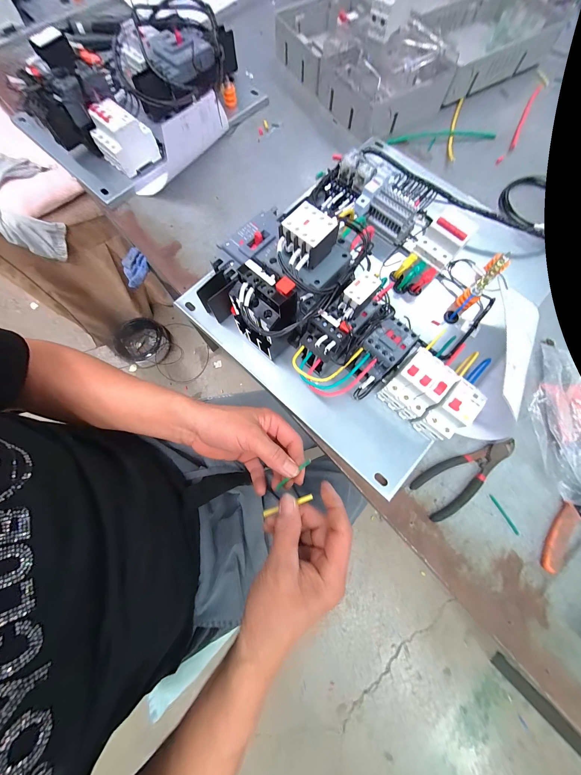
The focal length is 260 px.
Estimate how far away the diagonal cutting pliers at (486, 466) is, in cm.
36.0
